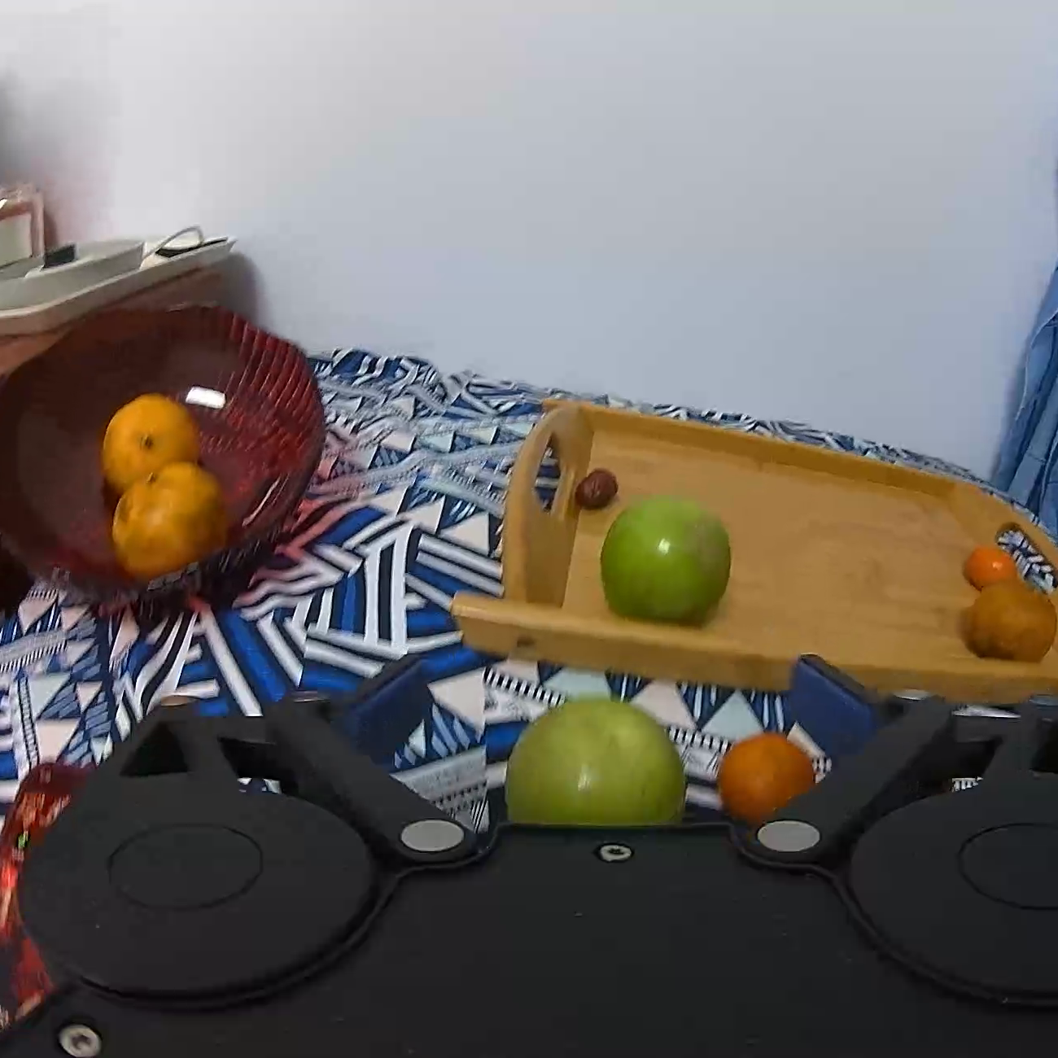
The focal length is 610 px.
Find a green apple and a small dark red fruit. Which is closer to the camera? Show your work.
Green apple: at (665, 557), depth ~ 24.1 cm
Small dark red fruit: at (596, 488), depth ~ 34.2 cm
Depths: 24.1 < 34.2
Closer to the camera: green apple
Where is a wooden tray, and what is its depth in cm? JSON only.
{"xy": [820, 521], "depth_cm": 38.6}
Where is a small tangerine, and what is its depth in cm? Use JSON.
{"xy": [990, 566], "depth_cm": 33.3}
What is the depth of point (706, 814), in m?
0.198
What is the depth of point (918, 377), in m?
0.644
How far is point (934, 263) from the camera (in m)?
0.575
